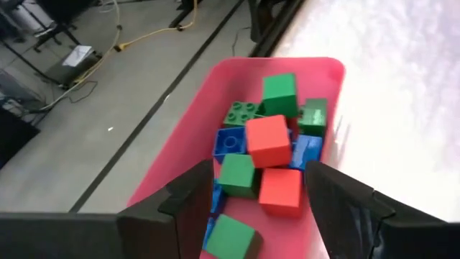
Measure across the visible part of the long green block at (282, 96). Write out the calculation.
Real size ≈ 2.9 cm
Edge pixels: (263, 98), (296, 95)
Size in the image = √((296 − 263)² + (98 − 95)²) = 33 px
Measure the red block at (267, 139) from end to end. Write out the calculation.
Real size ≈ 4.0 cm
Edge pixels: (264, 117), (272, 166)
Size in the image = √((272 − 264)² + (166 − 117)²) = 50 px
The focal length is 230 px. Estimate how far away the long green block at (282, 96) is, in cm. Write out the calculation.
Distance from the camera = focal length × real size ÷ size in the image = 230 × 2.9 ÷ 33 = 20.2 cm
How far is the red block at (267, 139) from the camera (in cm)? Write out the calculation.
Distance from the camera = focal length × real size ÷ size in the image = 230 × 4.0 ÷ 50 = 18.4 cm
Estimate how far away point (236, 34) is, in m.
2.06
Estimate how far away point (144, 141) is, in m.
1.60
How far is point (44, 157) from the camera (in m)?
1.85
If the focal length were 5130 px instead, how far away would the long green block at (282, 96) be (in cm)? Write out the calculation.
Distance from the camera = focal length × real size ÷ size in the image = 5130 × 2.9 ÷ 33 = 450.8 cm
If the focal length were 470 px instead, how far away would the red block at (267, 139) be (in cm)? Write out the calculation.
Distance from the camera = focal length × real size ÷ size in the image = 470 × 4.0 ÷ 50 = 37.6 cm
